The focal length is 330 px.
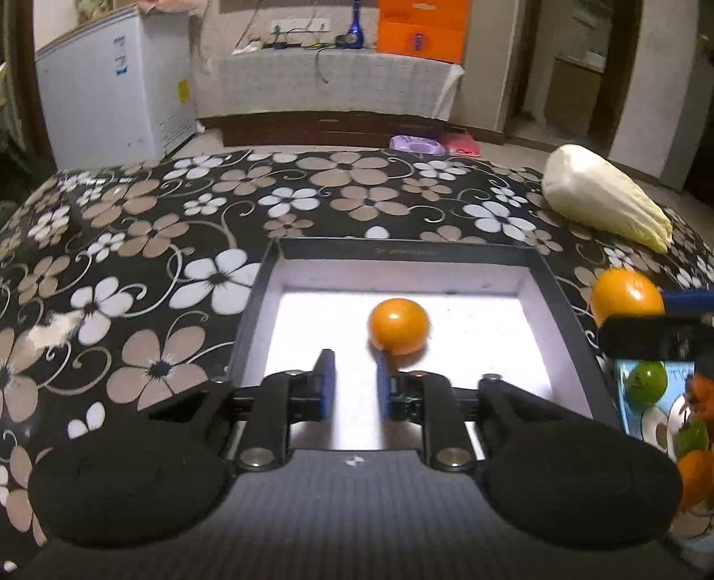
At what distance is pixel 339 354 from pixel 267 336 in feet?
0.137

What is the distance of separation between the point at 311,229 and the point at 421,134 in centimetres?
150.7

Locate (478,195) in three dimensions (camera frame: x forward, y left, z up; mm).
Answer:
(346, -136, 94)

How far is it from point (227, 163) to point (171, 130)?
61.13 inches

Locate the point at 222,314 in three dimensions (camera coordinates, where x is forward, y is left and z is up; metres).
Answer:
(0.205, 0.087, -0.022)

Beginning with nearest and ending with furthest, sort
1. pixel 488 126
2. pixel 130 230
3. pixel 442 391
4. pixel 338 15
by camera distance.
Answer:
pixel 442 391 → pixel 130 230 → pixel 338 15 → pixel 488 126

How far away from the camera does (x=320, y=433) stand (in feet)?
0.490

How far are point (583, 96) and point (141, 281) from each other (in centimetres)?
330.8

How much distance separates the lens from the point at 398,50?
1.300m

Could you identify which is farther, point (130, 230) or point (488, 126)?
point (488, 126)

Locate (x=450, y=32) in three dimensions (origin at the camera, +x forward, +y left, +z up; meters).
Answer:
(1.181, -0.435, 1.142)

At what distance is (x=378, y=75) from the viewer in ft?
4.437

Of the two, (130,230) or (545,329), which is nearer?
(545,329)

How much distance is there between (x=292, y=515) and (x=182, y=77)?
2.086 metres

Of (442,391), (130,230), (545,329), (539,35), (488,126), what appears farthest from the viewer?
(539,35)

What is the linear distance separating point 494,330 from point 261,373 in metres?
0.145

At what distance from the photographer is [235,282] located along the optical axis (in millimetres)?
227

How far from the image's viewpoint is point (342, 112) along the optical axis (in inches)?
58.60

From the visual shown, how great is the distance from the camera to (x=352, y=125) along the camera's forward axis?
153.2 cm

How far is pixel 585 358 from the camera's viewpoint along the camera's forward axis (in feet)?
0.472

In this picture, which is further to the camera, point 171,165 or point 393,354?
point 171,165

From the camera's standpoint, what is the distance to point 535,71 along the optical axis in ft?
8.116

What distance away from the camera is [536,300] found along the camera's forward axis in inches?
7.83
